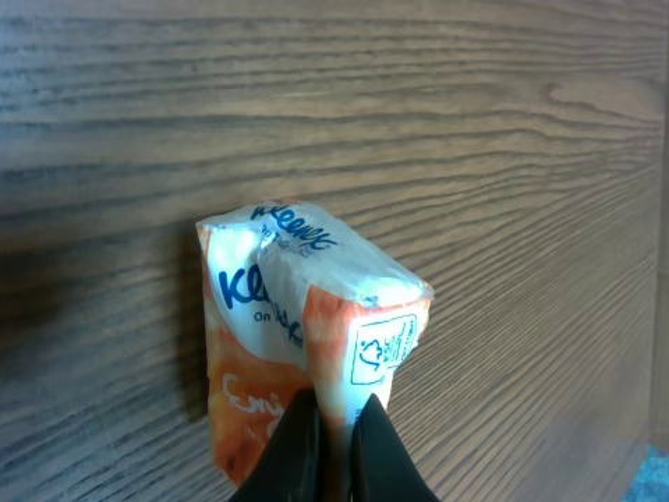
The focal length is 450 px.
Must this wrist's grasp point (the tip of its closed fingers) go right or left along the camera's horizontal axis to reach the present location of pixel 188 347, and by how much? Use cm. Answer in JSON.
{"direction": "left", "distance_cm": 4.4}

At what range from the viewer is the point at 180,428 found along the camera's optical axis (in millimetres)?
134

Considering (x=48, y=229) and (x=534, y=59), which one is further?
(x=534, y=59)

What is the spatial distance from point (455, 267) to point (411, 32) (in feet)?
0.353

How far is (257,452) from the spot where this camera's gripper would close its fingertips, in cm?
3.2

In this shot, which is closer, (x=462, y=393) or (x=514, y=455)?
(x=462, y=393)

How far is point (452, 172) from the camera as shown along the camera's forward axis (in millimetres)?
211

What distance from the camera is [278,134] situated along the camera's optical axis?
146 mm

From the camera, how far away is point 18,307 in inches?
4.13

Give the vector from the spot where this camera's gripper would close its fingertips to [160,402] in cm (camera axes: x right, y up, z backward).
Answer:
(-5.1, -0.9, -3.4)

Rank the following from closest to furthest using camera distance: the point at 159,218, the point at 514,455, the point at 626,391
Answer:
the point at 159,218, the point at 514,455, the point at 626,391

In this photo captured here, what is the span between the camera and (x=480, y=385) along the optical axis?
24.8 centimetres

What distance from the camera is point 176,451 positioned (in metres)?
0.134

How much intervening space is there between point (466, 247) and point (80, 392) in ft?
0.574

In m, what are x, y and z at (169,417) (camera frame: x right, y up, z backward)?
(-0.048, -0.048, -0.132)

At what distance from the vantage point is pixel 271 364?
10.2 centimetres

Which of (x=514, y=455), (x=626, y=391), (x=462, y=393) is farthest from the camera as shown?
(x=626, y=391)

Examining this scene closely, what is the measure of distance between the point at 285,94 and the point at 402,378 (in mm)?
129

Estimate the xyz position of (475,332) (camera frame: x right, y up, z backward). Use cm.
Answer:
(7.6, -4.4, -24.0)

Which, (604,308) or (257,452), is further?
(604,308)

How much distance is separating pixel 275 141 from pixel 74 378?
8.8cm

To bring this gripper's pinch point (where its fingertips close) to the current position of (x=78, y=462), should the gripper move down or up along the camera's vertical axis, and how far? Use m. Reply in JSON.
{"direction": "down", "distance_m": 0.020}

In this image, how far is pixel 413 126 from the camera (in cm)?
19.0

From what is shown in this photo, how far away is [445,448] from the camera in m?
0.231

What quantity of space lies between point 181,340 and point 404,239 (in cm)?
10.2

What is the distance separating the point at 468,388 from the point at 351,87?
6.56 inches

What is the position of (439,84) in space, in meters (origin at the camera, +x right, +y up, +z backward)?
(0.047, 0.074, -0.198)
